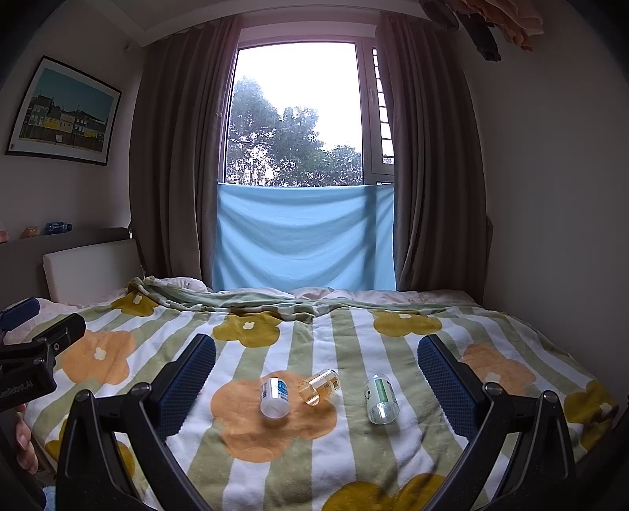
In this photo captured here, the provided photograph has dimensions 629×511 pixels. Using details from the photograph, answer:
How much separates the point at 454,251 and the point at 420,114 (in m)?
0.800

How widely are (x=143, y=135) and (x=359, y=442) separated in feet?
5.756

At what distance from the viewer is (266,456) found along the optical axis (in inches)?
13.04

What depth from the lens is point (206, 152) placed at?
1117 millimetres

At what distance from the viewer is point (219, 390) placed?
506 mm

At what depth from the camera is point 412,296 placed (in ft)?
3.732

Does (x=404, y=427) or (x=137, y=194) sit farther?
(x=137, y=194)

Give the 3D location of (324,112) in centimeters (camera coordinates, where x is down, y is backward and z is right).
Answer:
(-98.4, -129.4, 6.0)

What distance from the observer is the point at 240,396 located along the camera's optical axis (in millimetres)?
496

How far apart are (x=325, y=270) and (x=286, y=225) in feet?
1.151

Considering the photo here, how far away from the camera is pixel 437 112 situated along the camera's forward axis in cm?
103.3

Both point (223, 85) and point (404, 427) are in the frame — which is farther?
point (223, 85)

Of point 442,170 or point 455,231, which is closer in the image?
point 442,170

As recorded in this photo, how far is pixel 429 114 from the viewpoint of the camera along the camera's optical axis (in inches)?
41.16

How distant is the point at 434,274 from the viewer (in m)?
1.239

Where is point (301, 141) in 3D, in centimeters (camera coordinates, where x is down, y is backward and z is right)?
(-78.1, -133.4, -8.1)

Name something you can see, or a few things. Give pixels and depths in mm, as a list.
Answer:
- amber cup (319,386): 465 mm
- green-labelled cup (380,397): 410 mm
- blue-labelled cup (274,396): 439 mm

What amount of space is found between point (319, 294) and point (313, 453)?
84.2cm
